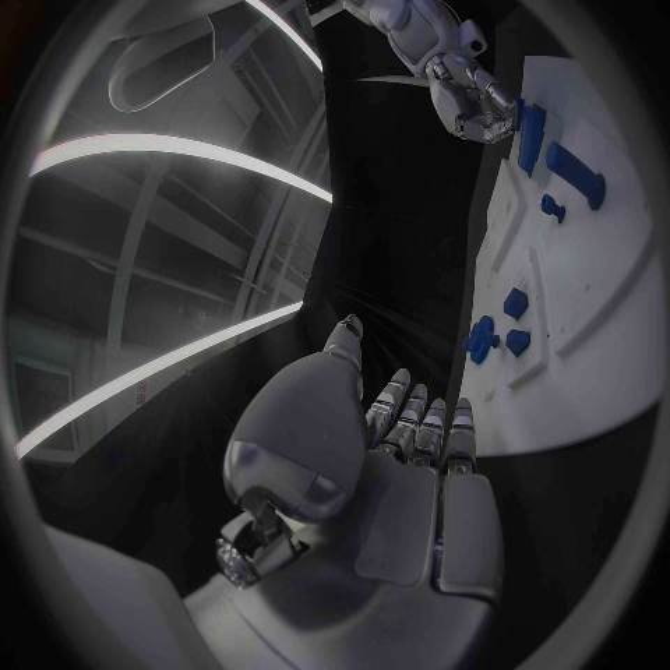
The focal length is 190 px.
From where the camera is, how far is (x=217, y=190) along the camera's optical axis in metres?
1.928

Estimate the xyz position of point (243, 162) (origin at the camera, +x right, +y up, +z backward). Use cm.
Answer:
(-89.1, 132.0, -140.1)

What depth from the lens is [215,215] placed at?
205.1cm

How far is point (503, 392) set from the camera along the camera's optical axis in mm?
136

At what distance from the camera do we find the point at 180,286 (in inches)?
76.73

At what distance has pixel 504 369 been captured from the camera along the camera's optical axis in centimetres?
14.4

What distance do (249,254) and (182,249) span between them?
1.063 metres

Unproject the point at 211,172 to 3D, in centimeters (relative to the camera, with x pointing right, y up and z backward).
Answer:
(-159.3, 165.9, -176.4)

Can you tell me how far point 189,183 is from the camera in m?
1.592

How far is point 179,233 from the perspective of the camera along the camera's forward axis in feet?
5.558

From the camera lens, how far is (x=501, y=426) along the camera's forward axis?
0.398 ft

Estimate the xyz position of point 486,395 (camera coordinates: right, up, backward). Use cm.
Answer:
(16.1, -5.2, -16.7)

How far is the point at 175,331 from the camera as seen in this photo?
204.2 centimetres
